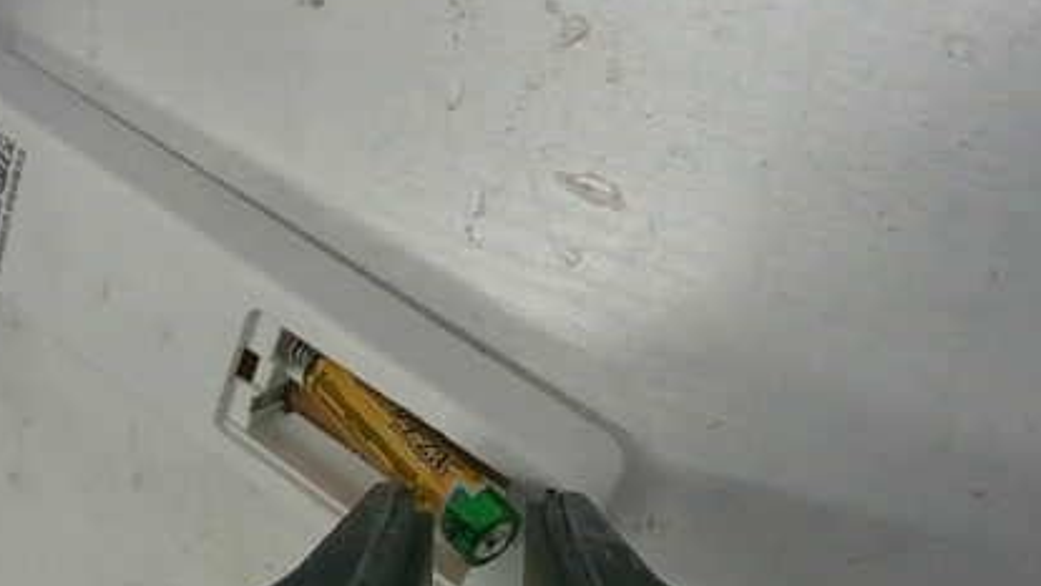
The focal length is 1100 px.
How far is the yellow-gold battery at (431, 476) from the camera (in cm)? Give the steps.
Actual size ≈ 4.7 cm
Edges: (289, 350), (509, 546)
Size in pixels = sqrt((509 - 289)^2 + (546 - 350)^2) = 295 px
Distance = focal length * actual size / size in pixels = 1100 * 4.7 / 295 = 17.5 cm
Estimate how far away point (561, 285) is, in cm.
17.2
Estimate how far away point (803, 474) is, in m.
0.163
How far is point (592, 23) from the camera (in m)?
0.159
